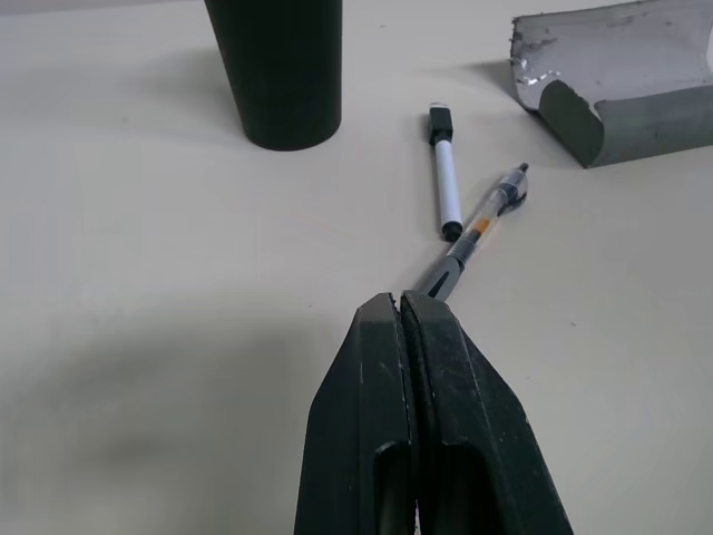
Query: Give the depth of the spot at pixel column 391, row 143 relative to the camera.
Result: 257 mm
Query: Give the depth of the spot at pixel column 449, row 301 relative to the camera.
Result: 180 mm
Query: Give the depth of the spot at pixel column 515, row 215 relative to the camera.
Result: 213 mm
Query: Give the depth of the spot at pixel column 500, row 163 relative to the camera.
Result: 242 mm
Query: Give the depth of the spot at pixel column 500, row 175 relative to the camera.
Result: 234 mm
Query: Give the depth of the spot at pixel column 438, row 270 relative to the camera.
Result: 184 mm
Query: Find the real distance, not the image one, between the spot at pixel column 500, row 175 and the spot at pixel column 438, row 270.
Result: 83 mm
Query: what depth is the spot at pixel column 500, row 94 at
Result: 293 mm
